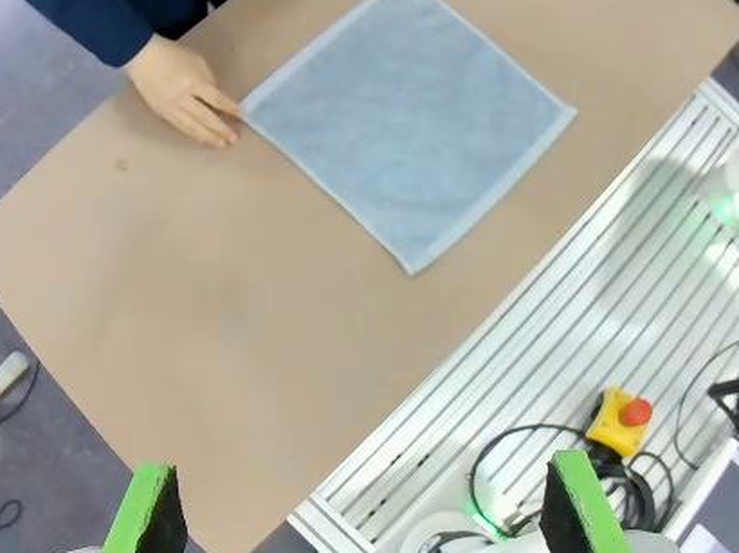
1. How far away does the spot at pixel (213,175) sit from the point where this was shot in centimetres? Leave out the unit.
85.7
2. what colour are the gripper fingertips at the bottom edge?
They're bright green with black sides.
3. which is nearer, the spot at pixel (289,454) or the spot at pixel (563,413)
spot at pixel (289,454)
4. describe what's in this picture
A person's hand is by the corner of a light blue cloth laid flat on a tan tabletop, with a slotted metal platform, cables and a yellow box with a red button to the right, and gripper fingers at the bottom.
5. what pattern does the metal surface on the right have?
long parallel grooves
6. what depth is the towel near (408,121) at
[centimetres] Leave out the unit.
88.0
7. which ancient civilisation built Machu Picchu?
The Inca built it in the 15th century.
